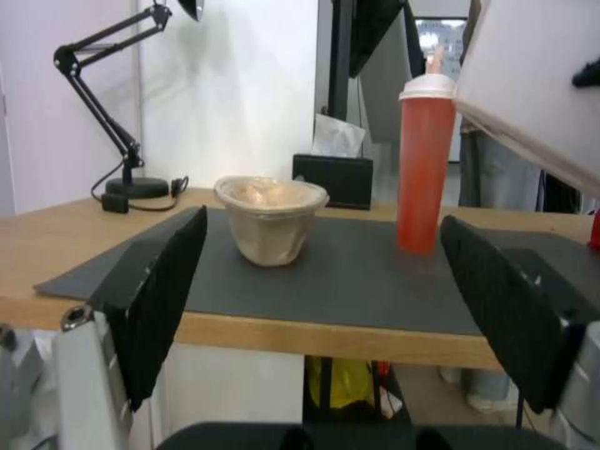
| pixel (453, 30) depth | 101.3 inches |
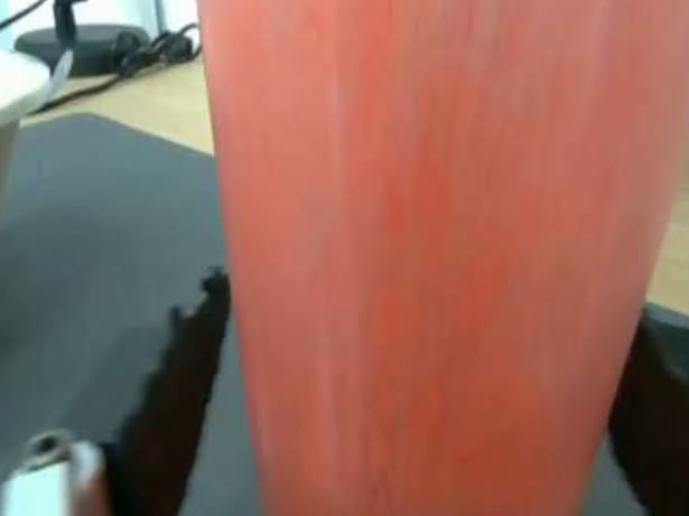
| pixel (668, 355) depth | 3.9 inches |
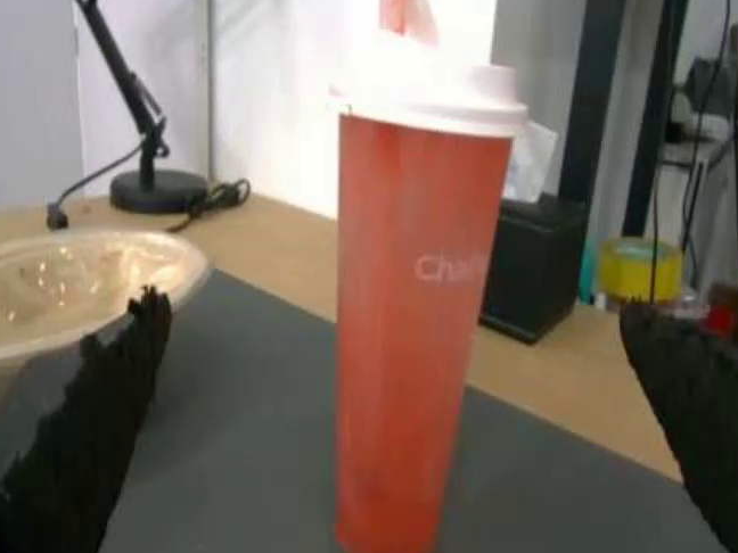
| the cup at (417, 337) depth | 9.5 inches |
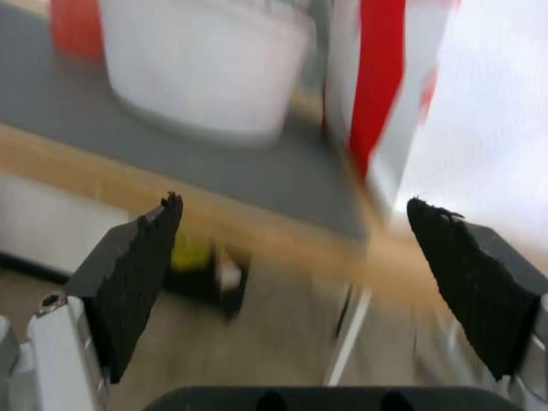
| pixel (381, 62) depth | 9.3 inches |
